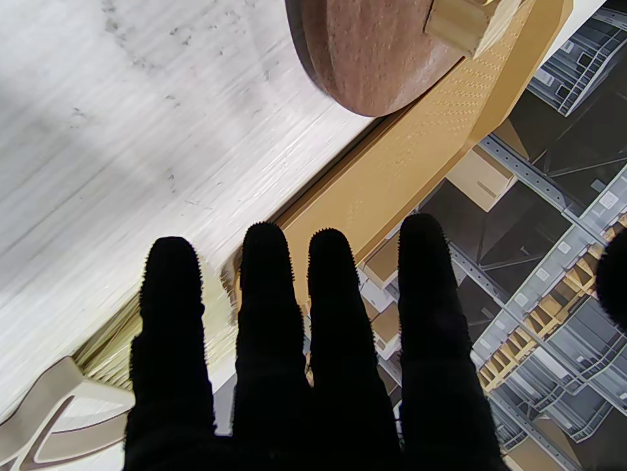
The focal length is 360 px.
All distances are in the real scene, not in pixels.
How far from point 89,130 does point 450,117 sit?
1.023 feet

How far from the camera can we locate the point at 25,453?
15.9cm

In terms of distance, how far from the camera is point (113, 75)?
0.09 m

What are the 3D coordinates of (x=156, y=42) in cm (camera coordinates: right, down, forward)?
(-4.3, -5.3, 9.4)

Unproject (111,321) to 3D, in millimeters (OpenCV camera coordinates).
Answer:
(-97, 41, 165)

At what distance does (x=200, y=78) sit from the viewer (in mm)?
113

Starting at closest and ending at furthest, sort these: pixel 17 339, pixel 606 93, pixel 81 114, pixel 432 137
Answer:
pixel 81 114, pixel 17 339, pixel 432 137, pixel 606 93

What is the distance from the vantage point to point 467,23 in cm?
15.9

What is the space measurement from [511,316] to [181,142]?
53.9 centimetres

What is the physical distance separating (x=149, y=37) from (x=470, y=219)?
536 mm

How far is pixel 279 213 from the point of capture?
22.3 centimetres

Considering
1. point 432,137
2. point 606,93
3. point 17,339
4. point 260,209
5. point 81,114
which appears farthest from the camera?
point 606,93

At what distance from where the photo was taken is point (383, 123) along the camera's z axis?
0.23 meters

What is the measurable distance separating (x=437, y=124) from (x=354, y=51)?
20.3cm

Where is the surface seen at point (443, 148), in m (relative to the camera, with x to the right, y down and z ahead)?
(0.138, -0.093, 0.391)

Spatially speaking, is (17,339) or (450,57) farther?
(450,57)

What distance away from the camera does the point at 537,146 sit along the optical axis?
1.733 ft

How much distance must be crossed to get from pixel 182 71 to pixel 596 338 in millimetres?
598

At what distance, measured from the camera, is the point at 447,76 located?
0.816 ft

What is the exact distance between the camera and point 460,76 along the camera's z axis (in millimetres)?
276

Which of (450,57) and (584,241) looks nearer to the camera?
(450,57)

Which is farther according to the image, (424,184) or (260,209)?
(424,184)
